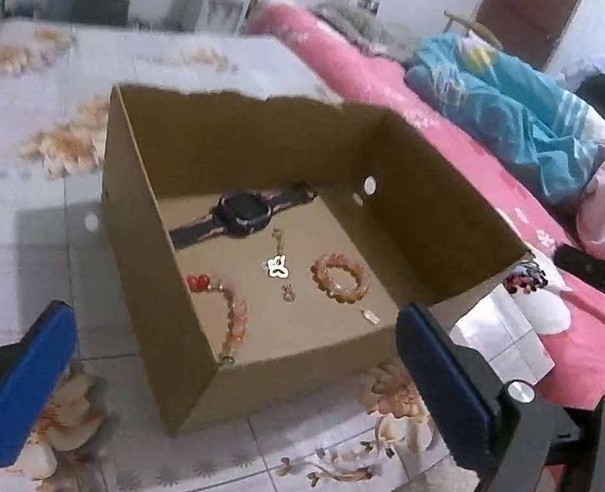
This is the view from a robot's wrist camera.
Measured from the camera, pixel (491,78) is 84.2 centimetres away.
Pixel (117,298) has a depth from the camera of 26.5 centimetres.
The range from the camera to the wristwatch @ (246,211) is 36.1 centimetres.
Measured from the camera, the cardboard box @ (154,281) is 19.6 centimetres away.
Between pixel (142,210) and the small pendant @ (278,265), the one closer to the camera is pixel (142,210).
